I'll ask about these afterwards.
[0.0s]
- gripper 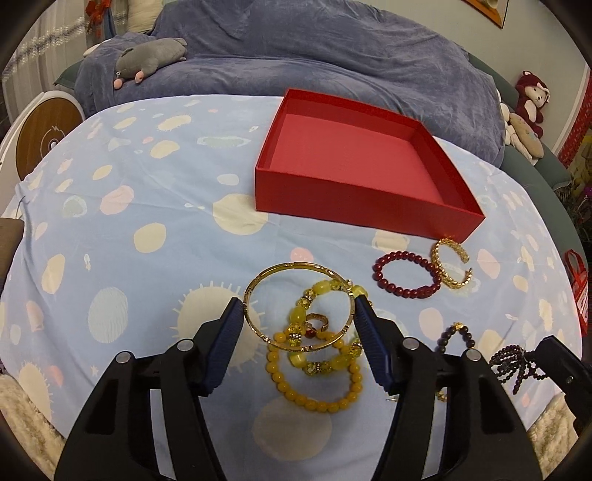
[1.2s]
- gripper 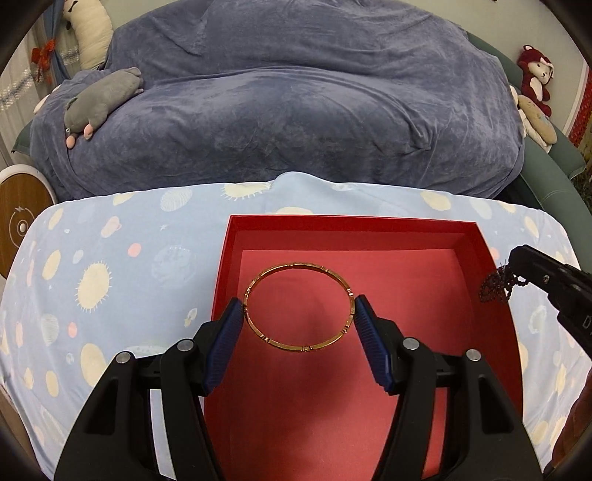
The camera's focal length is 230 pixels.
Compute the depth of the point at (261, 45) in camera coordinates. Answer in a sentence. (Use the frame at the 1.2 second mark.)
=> The scene depth at the point at (261, 45) is 67.7 centimetres.
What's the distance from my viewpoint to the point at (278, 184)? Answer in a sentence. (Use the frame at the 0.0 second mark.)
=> Relative to the camera, the point at (278, 184) sits at a depth of 17.9 centimetres.
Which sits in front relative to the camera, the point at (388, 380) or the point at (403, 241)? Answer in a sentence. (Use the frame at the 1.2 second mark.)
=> The point at (388, 380) and the point at (403, 241) differ in depth, and the closer of them is the point at (388, 380).
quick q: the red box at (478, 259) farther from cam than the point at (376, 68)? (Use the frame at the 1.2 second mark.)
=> Nope
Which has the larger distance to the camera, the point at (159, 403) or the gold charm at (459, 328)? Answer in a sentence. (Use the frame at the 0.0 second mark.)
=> Depth comparison of the point at (159, 403) and the gold charm at (459, 328): the farther is the gold charm at (459, 328).
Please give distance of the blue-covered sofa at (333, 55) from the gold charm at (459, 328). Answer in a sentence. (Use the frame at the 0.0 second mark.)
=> In the real scene, the blue-covered sofa at (333, 55) and the gold charm at (459, 328) are separated by 124.0 centimetres, point to point.
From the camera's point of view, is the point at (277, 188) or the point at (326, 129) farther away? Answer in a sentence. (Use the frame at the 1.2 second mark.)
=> Of the point at (326, 129) and the point at (277, 188), the one with the larger depth is the point at (326, 129).
